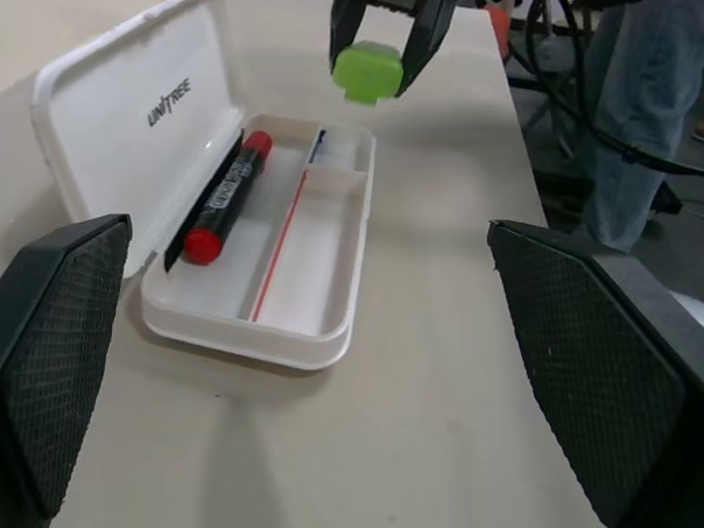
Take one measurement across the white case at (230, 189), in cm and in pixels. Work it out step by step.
Actual size ≈ 15.7 cm
Endpoints: (116, 27), (345, 351)
Size in pixels = √((345 − 116)² + (351 − 27)²) = 397 px
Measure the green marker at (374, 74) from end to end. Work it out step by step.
Actual size ≈ 3.0 cm
Endpoints: (336, 65), (400, 81)
Size in pixels = √((400 − 336)² + (81 − 65)²) = 66 px
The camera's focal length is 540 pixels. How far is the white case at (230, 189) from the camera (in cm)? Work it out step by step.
Distance from the camera = focal length × actual size ÷ size in pixels = 540 × 15.7 ÷ 397 = 21.4 cm
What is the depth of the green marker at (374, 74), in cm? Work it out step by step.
Distance from the camera = focal length × actual size ÷ size in pixels = 540 × 3.0 ÷ 66 = 24.5 cm
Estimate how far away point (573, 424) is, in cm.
7.6
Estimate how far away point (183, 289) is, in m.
0.24
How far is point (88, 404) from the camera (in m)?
0.08
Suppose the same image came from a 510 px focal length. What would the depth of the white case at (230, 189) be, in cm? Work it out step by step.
Distance from the camera = focal length × actual size ÷ size in pixels = 510 × 15.7 ÷ 397 = 20.2 cm
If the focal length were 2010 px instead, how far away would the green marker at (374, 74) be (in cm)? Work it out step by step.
Distance from the camera = focal length × actual size ÷ size in pixels = 2010 × 3.0 ÷ 66 = 91.4 cm
